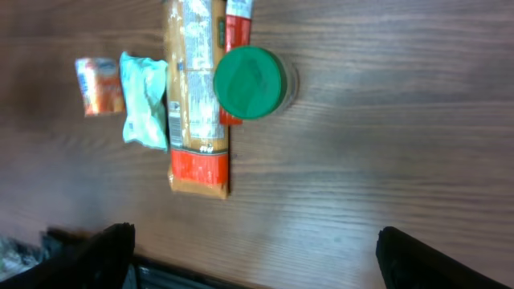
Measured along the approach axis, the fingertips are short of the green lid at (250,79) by 0.16 m.
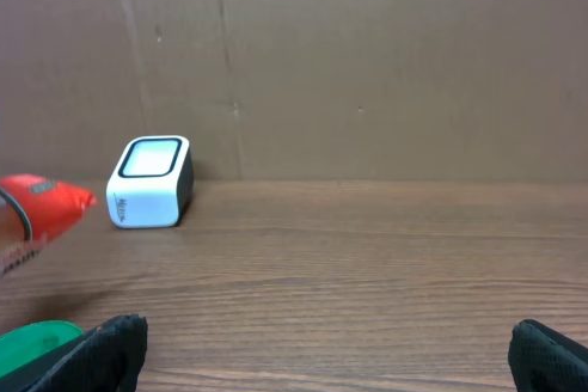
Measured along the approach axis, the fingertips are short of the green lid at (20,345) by 0.09 m.
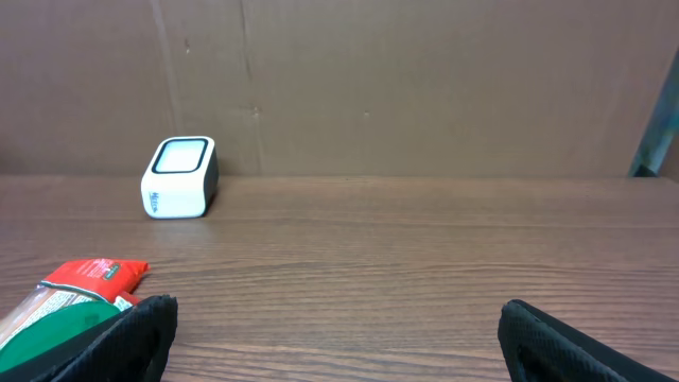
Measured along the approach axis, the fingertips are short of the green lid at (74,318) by 0.10 m.
